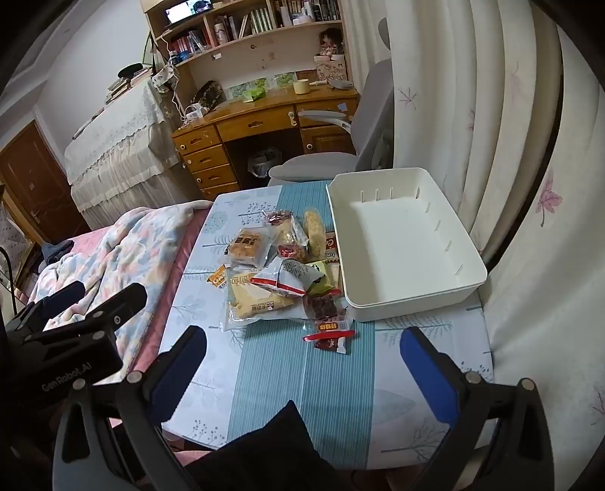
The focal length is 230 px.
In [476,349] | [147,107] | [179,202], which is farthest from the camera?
[179,202]

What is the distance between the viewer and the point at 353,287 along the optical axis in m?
0.422

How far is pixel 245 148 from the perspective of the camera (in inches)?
61.87

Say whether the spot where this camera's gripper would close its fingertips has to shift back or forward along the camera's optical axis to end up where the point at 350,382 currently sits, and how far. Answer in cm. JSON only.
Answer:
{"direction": "forward", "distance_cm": 19.8}

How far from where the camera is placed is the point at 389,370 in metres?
0.324

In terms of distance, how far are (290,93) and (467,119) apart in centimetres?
120.5

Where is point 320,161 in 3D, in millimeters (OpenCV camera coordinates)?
(83, -479, 1049)

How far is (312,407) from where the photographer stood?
0.312 meters

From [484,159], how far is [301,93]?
118.5 cm

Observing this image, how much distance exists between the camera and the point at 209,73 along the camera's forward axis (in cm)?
123.3

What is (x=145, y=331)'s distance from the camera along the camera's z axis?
0.581m

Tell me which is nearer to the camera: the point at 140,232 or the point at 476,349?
the point at 476,349

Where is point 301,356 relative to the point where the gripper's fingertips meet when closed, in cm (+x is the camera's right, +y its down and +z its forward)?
(-0.5, 12.6, 23.7)

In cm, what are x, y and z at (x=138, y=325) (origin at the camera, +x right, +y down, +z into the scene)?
(-53.0, 20.8, 58.2)

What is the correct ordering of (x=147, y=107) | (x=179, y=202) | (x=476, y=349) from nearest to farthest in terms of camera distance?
(x=476, y=349)
(x=147, y=107)
(x=179, y=202)

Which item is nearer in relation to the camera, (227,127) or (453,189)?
(453,189)

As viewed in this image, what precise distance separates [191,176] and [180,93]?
2.206 ft

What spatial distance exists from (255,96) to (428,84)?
119.1 cm

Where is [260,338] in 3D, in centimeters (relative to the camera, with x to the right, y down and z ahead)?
(-7.8, 14.1, 39.8)

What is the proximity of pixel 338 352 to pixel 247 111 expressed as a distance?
4.260 ft

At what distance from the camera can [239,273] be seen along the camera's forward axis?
1.482 ft

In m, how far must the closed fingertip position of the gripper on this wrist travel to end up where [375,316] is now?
0.257

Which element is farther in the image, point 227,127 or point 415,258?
point 227,127

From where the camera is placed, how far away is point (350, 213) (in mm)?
534

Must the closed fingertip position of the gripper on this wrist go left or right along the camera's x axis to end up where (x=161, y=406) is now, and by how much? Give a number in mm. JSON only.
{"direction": "left", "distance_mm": 56}

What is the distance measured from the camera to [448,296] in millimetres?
312

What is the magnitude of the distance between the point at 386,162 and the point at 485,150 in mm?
519
